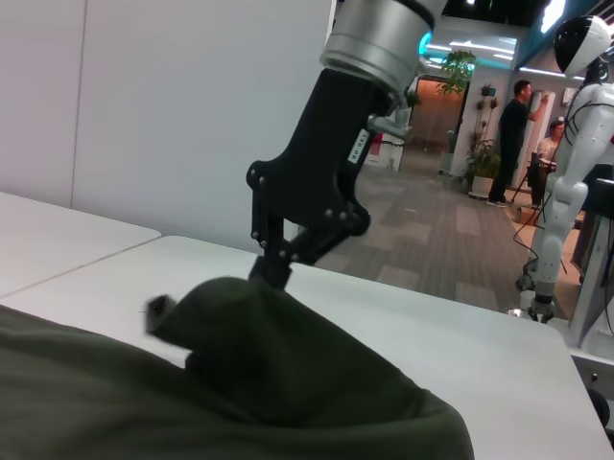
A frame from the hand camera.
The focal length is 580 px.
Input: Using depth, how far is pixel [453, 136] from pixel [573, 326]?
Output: 12.4 feet
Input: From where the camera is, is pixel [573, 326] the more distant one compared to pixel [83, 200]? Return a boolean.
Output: true
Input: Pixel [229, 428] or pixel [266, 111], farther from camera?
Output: pixel [266, 111]
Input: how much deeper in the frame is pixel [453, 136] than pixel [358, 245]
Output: 7.2 feet
